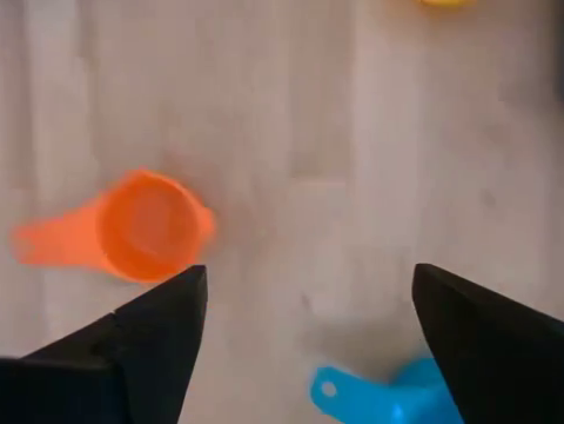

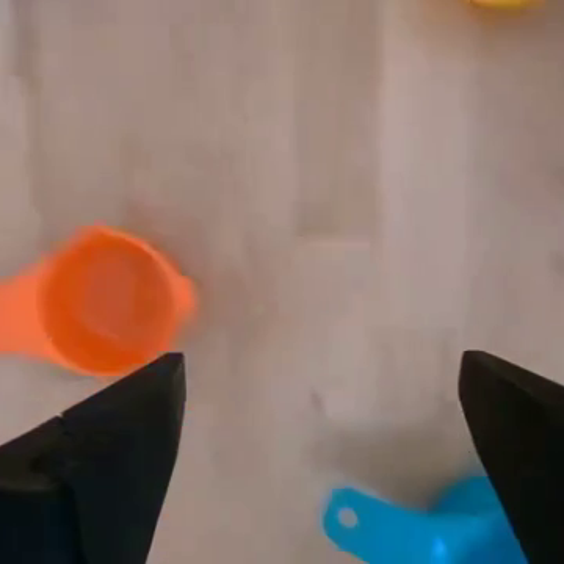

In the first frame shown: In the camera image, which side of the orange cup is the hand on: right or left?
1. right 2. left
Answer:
1.
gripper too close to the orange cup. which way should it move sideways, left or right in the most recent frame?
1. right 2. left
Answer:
1.
